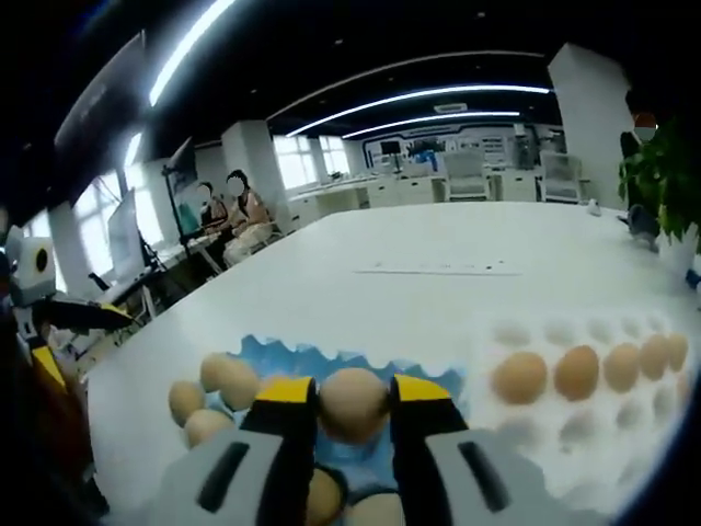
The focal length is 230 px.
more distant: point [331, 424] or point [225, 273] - point [225, 273]
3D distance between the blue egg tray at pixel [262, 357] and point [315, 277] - 23.6 cm
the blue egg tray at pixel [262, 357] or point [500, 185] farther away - point [500, 185]
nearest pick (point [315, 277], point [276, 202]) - point [315, 277]
